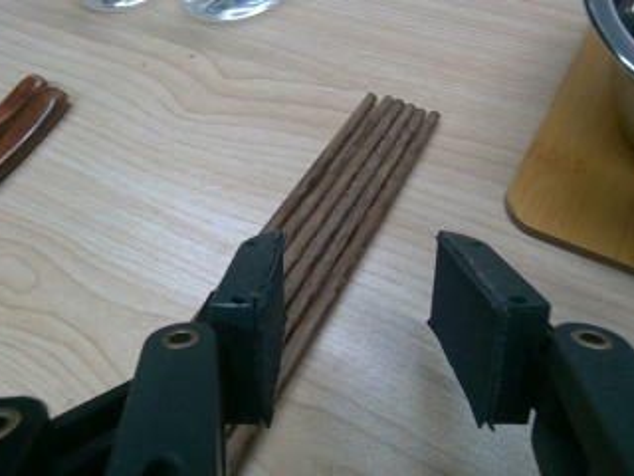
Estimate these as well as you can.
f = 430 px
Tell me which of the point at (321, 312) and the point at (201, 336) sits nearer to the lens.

point at (201, 336)

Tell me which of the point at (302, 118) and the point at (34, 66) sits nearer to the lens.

point at (302, 118)

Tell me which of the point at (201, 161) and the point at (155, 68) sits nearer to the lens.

point at (201, 161)

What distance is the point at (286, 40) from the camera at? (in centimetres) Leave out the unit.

21.0

